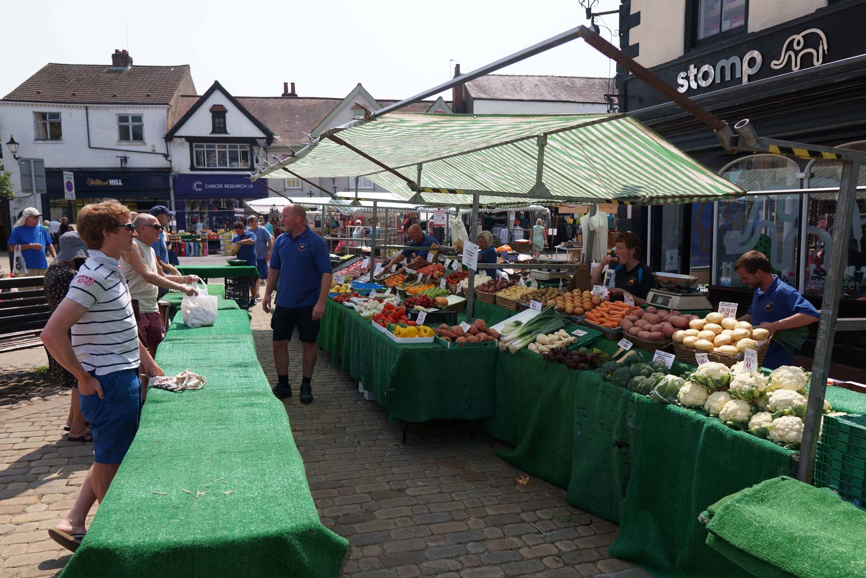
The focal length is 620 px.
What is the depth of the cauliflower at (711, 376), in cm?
343.8
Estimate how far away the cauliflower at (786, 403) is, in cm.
306.8
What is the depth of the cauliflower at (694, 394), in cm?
349.2
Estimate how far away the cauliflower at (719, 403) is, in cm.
334.6
